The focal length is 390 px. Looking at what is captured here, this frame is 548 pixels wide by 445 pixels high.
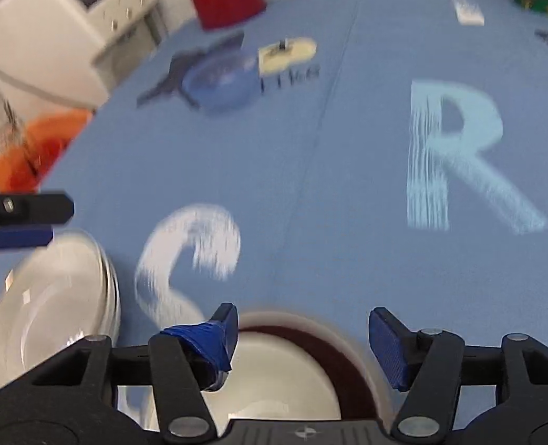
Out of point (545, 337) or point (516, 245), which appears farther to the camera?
point (516, 245)

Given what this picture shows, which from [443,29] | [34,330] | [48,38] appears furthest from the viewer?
[48,38]

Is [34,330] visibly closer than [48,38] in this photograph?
Yes

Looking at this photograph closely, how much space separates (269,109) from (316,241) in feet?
0.68

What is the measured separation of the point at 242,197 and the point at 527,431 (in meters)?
0.34

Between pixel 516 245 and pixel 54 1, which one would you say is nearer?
pixel 516 245

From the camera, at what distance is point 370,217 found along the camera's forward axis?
310 mm

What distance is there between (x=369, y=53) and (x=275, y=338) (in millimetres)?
406

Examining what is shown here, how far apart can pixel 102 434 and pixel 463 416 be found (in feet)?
0.71

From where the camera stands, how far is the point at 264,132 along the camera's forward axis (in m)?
0.42

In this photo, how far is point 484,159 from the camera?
0.31 m

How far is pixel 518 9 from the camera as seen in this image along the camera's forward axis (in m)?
0.47

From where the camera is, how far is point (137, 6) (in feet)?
2.40

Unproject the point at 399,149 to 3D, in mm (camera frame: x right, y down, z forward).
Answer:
(115, -68, 347)

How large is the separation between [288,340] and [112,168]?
1.209 ft

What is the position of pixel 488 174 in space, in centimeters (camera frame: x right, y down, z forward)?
(18.3, -4.2, 29.9)

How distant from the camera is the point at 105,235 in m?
0.40

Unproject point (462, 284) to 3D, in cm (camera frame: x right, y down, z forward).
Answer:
(13.1, 4.4, 24.9)

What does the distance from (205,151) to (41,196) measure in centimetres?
27.2

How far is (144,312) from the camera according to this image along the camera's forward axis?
32.1cm

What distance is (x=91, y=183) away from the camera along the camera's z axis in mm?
476

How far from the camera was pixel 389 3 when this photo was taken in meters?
0.58

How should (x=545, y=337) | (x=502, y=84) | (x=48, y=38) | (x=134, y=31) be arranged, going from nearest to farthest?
(x=545, y=337), (x=502, y=84), (x=48, y=38), (x=134, y=31)
